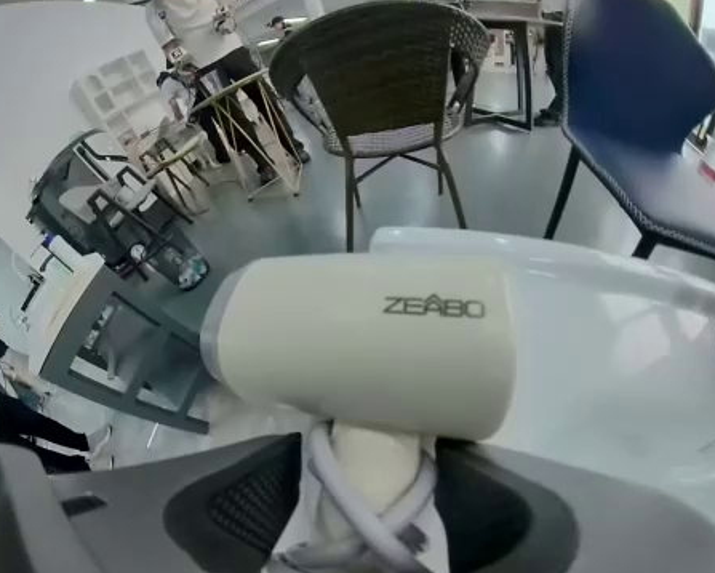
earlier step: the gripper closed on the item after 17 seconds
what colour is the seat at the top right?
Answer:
dark blue
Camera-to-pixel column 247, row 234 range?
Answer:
133.1 cm
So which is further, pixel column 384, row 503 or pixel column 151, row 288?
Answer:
Pixel column 151, row 288
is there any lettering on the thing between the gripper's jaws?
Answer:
yes, there's a brand name printed on its side.
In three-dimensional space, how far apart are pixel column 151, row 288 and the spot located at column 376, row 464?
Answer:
189.6 cm
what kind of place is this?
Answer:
it's a bright indoor room with chairs, tables and a shiny grey floor.
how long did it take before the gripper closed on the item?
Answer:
17 seconds
